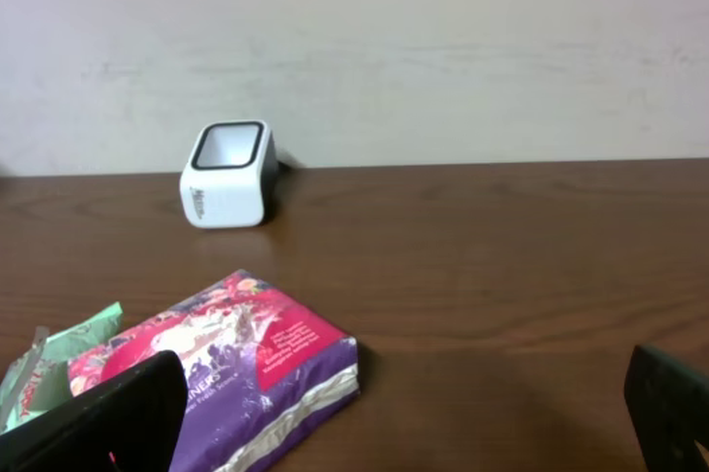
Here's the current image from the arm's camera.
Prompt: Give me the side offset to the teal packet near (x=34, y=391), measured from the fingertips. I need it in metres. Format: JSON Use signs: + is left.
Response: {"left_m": 0.210}

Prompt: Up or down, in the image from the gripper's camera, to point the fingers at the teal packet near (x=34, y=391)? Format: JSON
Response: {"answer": "down"}

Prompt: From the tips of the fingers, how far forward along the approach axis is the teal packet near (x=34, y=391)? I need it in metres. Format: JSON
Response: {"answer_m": 0.114}

